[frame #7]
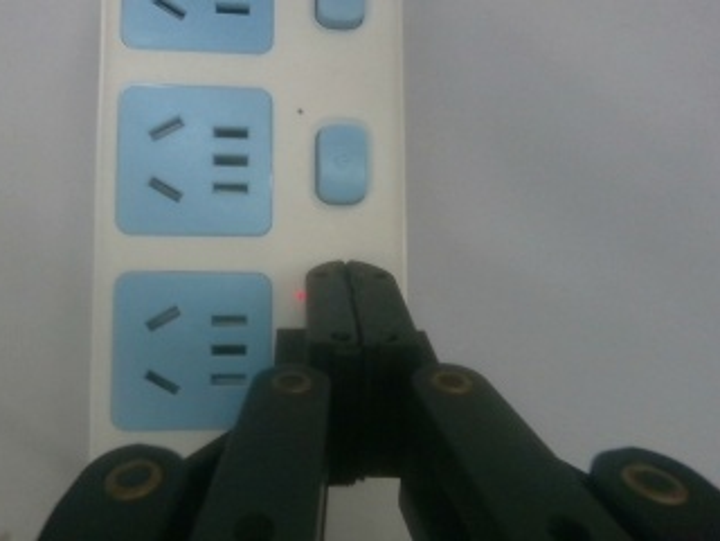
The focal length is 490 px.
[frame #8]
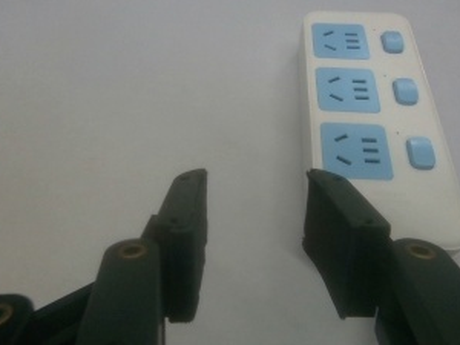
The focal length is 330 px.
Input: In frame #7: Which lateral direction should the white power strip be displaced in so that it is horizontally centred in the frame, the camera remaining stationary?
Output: right
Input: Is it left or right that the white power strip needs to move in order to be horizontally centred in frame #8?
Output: left
